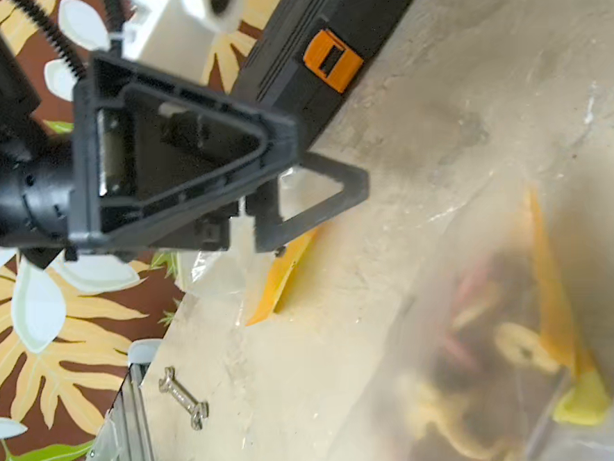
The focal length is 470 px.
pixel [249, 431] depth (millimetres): 423
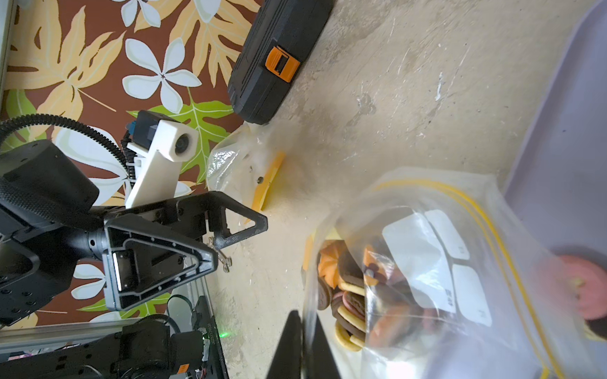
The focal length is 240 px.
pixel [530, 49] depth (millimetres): 174
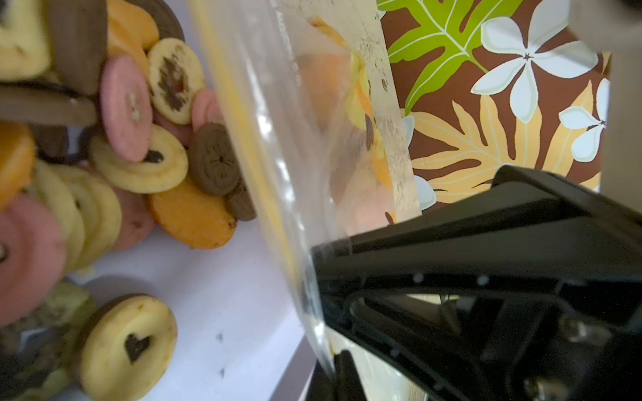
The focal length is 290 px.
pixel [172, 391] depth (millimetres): 114
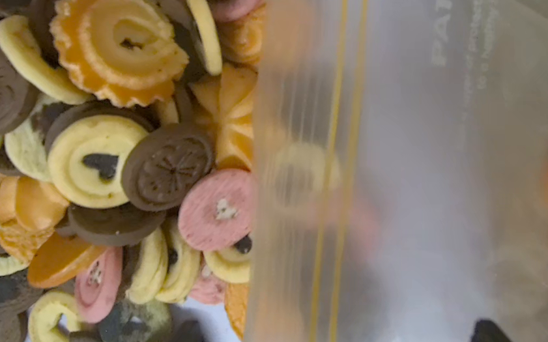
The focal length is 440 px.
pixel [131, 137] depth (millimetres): 144
